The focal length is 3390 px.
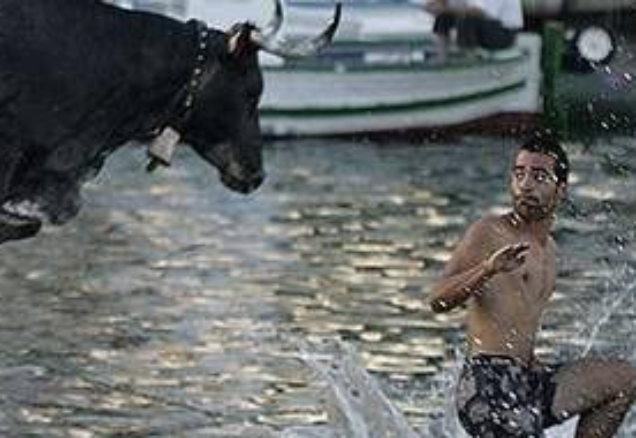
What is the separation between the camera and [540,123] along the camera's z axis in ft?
85.3

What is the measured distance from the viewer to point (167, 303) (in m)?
17.5

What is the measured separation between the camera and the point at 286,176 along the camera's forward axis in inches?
936

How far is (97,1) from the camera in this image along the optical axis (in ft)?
42.4

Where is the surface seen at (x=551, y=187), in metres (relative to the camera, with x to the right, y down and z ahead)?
(0.73, -0.10, 10.61)

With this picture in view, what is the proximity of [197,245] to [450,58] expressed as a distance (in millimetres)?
6519

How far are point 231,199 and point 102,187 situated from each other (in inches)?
38.1

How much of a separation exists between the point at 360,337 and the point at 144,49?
4.00 meters

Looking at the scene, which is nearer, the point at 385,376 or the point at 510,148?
the point at 385,376

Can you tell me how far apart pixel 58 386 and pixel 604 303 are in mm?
3793

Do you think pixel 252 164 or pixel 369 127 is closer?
pixel 252 164

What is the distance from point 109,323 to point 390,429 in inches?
148

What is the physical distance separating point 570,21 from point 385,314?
16.4 metres

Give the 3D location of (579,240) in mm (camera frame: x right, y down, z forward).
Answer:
(1541, 129, 20126)

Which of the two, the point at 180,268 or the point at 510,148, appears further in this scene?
the point at 510,148

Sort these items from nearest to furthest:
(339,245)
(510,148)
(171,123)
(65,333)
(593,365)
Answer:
1. (593,365)
2. (171,123)
3. (65,333)
4. (339,245)
5. (510,148)

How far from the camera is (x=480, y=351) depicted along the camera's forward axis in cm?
1060

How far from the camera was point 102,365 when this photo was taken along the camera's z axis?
15.3 meters

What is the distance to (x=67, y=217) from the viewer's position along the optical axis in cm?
1278

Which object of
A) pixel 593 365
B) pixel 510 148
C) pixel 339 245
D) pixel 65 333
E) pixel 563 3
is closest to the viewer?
pixel 593 365

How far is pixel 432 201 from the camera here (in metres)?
22.7

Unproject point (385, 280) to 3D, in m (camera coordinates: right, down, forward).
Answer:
(0.37, 0.34, 18.68)

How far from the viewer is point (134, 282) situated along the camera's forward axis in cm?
1820
